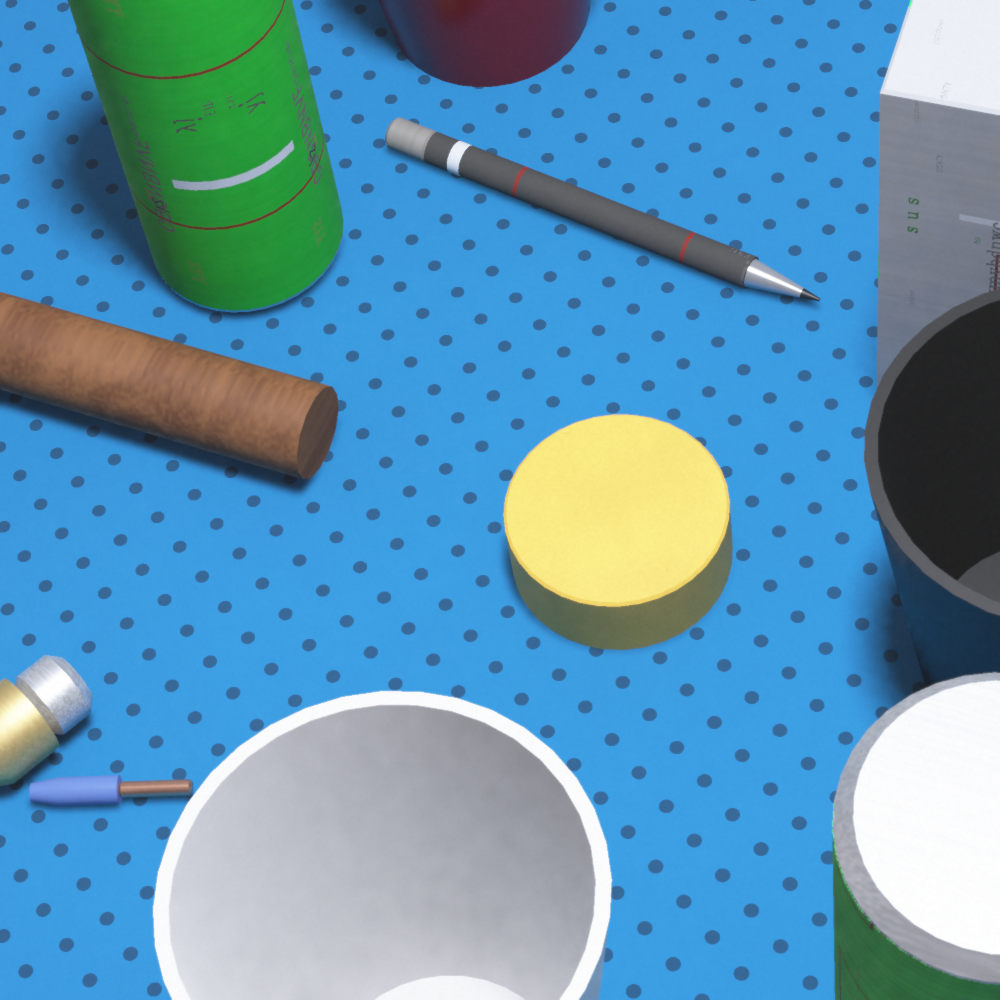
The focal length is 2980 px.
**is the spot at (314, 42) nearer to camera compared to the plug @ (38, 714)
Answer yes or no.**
No.

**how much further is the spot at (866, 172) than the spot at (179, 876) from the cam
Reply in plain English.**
21.3 cm, approximately.

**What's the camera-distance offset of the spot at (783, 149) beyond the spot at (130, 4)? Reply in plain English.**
Approximately 11.9 cm.

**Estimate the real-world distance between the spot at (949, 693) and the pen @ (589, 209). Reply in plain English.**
roughly 25.4 cm

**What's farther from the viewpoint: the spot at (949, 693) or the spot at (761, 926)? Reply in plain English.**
The spot at (761, 926) is the farther one.

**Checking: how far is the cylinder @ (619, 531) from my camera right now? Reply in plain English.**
Looks like 72.8 cm.

